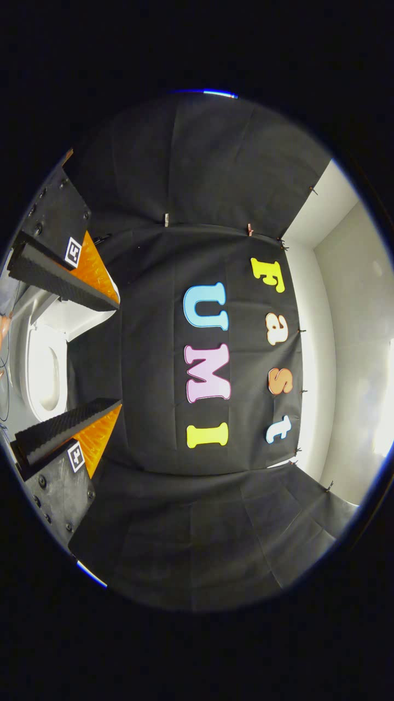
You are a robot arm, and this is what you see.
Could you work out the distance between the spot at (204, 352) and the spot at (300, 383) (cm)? Around 115.4 centimetres.
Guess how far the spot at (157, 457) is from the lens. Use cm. Around 104.9 centimetres.
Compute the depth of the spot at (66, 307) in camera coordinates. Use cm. Around 50.5 centimetres.
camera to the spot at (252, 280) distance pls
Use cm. Around 122.5 centimetres.
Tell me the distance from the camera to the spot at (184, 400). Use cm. Around 106.9 centimetres.
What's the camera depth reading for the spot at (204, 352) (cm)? Around 109.7 centimetres.
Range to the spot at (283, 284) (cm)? Around 134.1 centimetres.
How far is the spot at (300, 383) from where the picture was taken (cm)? Around 136.5 centimetres.
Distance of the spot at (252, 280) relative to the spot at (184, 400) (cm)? Around 104.9 centimetres.
